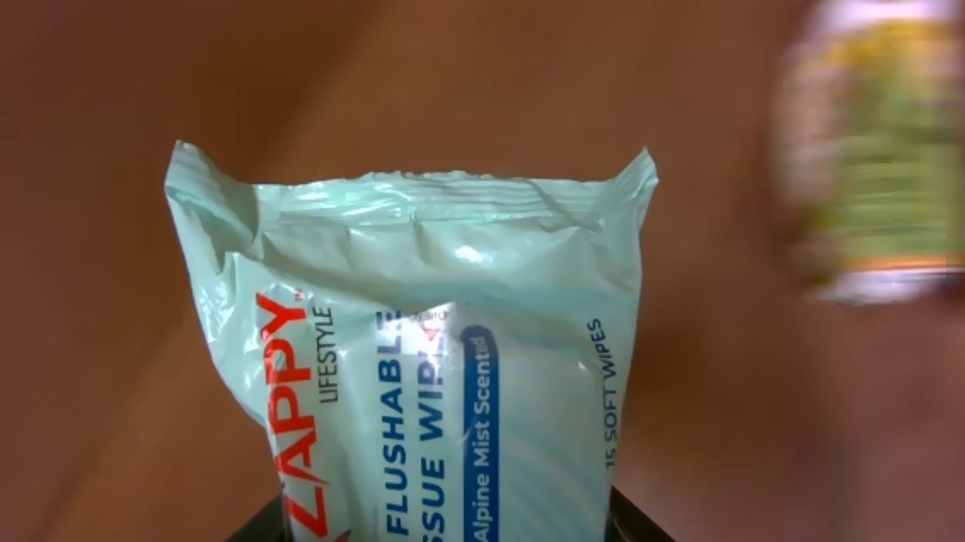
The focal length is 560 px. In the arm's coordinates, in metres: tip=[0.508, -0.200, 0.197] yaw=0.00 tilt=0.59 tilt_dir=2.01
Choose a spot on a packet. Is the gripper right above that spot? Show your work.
Packet: pixel (877, 91)
Going straight down, the gripper lands at: (449, 507)
Error right in the picture ~ 0.130 m
Error up in the picture ~ 0.132 m
Picture right, in the arm's axes = (cos(yaw), sin(yaw)) = (cos(0.00), sin(0.00)) = (1.000, 0.000)
Picture up, in the arm's axes = (-sin(yaw), cos(yaw)) = (0.000, 1.000)
Move = error right * picture right + error up * picture up = 0.130 * (1.000, 0.000) + 0.132 * (0.000, 1.000) = (0.130, 0.132) m
New position = tip + move = (0.508, -0.200) + (0.130, 0.132) = (0.638, -0.068) m
Length of the move = sqrt(0.130**2 + 0.132**2) = 0.185 m
Lined up (within 0.02 m)? 0.185 >= 0.02, so no
